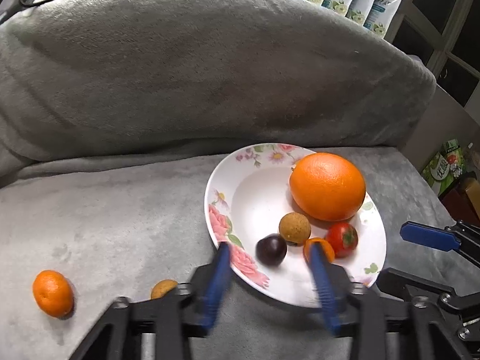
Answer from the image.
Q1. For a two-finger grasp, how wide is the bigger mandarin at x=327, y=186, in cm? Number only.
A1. 7.3

